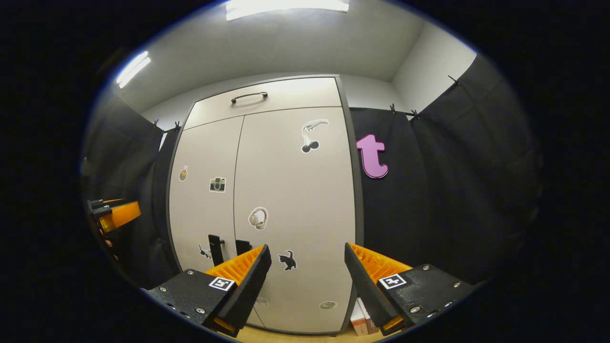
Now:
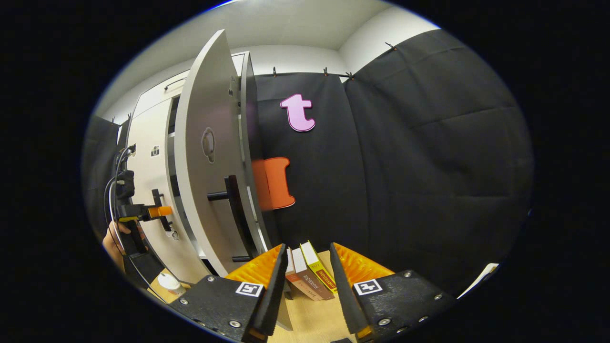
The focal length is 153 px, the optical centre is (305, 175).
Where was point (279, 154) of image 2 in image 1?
hidden
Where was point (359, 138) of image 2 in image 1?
[427, 185]
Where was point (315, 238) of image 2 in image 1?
hidden
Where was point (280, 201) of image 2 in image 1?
hidden
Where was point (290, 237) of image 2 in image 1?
hidden
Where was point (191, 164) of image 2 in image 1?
moved
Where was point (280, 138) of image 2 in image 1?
hidden
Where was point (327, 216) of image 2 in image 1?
hidden
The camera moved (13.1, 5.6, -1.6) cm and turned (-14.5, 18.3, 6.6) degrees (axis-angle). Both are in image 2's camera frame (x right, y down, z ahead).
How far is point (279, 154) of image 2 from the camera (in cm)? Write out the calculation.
Same point in image 1: hidden, so can't triangulate
Estimated depth ≈ 79.8 cm
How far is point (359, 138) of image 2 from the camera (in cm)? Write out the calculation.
Same point in image 1: (427, 185)
Lens distortion: too large to triangulate
Estimated depth ≈ 91.4 cm
